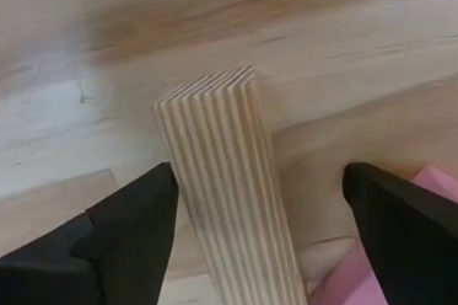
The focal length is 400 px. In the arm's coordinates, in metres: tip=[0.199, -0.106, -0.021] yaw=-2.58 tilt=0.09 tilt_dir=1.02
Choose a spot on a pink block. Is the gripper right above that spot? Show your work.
Pink block: pixel (360, 298)
Spot straight below the gripper: (267, 178)
Error right in the picture: about 0.025 m
Error up in the picture: about -0.026 m
Picture right, in the arm's axes = (cos(yaw), sin(yaw)) = (cos(-2.58), sin(-2.58)) = (-0.846, -0.533)
Picture up, in the arm's axes = (-sin(yaw), cos(yaw)) = (0.533, -0.846)
Move = error right * picture right + error up * picture up = 0.025 * (-0.846, -0.533) + (-0.026) * (0.533, -0.846) = (-0.035, 0.009) m
New position = tip + move = (0.199, -0.106) + (-0.035, 0.009) = (0.164, -0.097) m
Length of the move = sqrt((-0.035)^2 + 0.009^2) = 0.036 m
Lined up (within 0.02 m)? 0.036 >= 0.02, so no
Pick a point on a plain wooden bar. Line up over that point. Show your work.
Plain wooden bar: pixel (227, 196)
Spot straight below the gripper: (267, 178)
Error right in the picture: about -0.009 m
Error up in the picture: about 0.002 m
Picture right, in the arm's axes = (cos(yaw), sin(yaw)) = (cos(-2.58), sin(-2.58)) = (-0.846, -0.533)
Picture up, in the arm's axes = (-sin(yaw), cos(yaw)) = (0.533, -0.846)
Move = error right * picture right + error up * picture up = -0.009 * (-0.846, -0.533) + 0.002 * (0.533, -0.846) = (0.009, 0.003) m
New position = tip + move = (0.199, -0.106) + (0.009, 0.003) = (0.208, -0.103) m
Length of the move = sqrt(0.009^2 + 0.003^2) = 0.009 m
Lined up to begin with (within 0.02 m)? 0.009 < 0.02, so yes
